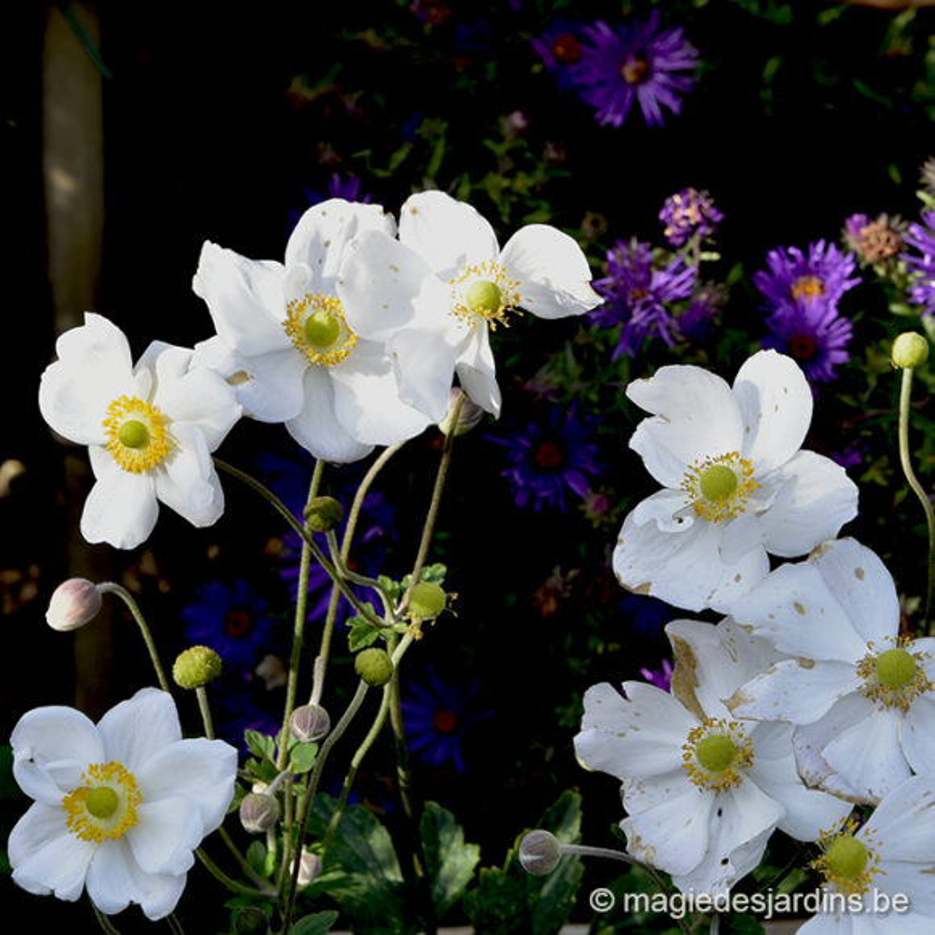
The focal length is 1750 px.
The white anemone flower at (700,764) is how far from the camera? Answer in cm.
44.9 cm
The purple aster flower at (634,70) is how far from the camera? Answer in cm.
69.5 cm
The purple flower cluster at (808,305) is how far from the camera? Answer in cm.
67.0 cm
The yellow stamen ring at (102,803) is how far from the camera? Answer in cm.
42.8 cm
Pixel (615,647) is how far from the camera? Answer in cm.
68.7 cm
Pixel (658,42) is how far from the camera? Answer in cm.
69.4 cm
